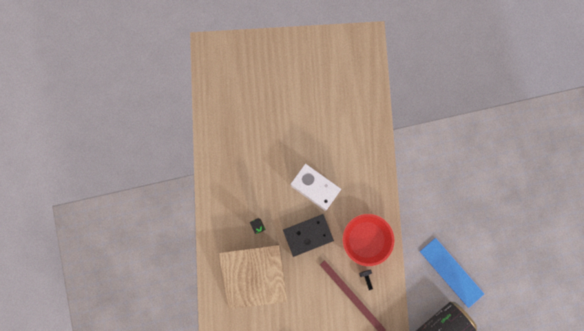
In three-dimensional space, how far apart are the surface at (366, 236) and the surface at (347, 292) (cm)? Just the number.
8.7
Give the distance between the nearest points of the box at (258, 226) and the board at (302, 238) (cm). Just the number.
2.6
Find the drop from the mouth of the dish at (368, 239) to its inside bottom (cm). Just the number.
2.1
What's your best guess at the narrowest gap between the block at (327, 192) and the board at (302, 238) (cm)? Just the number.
0.6
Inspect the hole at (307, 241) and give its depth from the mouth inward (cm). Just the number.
0.3
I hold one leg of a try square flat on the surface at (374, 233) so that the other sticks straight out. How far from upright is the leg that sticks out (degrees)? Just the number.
0
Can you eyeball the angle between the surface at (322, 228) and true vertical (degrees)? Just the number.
90
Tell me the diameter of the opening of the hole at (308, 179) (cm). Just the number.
1.9
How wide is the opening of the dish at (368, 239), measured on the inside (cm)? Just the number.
6.9
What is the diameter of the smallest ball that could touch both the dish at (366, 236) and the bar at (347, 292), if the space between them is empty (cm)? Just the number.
3.5
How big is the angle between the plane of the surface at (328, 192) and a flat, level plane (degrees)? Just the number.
0
